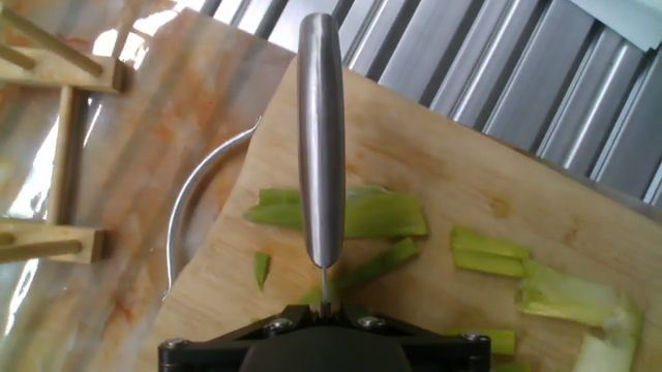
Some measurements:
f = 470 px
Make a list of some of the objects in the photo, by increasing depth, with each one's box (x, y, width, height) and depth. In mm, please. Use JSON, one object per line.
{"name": "green celery piece", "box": [515, 259, 103, 68], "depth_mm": 281}
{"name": "green celery piece", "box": [443, 329, 73, 26], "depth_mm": 282}
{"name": "green celery piece", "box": [452, 250, 72, 28], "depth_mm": 283}
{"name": "green celery piece", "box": [244, 192, 183, 47], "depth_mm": 286}
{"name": "green celery piece", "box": [298, 238, 121, 67], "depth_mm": 286}
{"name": "green celery piece", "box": [450, 226, 80, 33], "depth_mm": 288}
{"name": "green celery piece", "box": [254, 252, 17, 39], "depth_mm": 288}
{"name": "wooden cutting board", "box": [137, 60, 525, 312], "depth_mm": 289}
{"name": "green celery piece", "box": [259, 186, 131, 20], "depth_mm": 290}
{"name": "wooden dish rack", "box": [0, 3, 125, 261], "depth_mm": 297}

